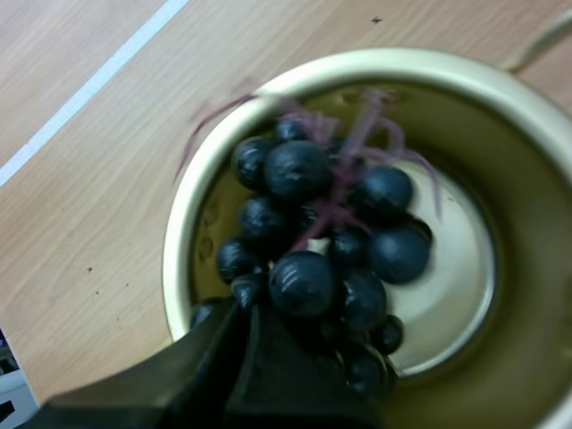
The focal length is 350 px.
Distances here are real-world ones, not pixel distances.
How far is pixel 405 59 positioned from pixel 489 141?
0.150 ft

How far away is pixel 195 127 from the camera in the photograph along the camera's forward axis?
0.732 feet

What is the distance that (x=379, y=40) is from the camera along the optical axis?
19.7cm

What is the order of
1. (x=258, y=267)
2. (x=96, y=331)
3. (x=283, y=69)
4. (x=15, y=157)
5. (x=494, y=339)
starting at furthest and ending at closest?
(x=15, y=157) → (x=96, y=331) → (x=283, y=69) → (x=494, y=339) → (x=258, y=267)

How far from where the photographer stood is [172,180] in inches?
8.84

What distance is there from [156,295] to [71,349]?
0.254ft

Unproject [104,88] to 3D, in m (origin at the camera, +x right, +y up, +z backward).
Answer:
(-0.130, 0.091, -0.243)

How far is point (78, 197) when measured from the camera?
243 millimetres

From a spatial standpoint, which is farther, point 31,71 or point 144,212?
point 31,71

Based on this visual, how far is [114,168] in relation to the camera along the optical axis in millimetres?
236

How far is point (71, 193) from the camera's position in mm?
245

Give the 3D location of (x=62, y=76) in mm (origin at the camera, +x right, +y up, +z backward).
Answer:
(-167, 105, -253)

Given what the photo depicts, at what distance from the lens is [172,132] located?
8.93 inches

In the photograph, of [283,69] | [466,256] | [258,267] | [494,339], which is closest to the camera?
[258,267]

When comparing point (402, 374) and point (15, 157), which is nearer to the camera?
point (402, 374)

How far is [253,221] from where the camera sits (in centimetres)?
12.6

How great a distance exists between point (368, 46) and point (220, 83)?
0.093 meters

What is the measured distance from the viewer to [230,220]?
6.25 inches

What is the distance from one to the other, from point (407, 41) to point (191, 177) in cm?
14.4

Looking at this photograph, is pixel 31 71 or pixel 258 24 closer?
pixel 258 24

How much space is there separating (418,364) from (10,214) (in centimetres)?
29.8

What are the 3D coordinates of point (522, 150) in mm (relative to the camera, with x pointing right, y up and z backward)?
(82, 24, -121)

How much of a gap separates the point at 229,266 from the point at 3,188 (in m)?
0.238
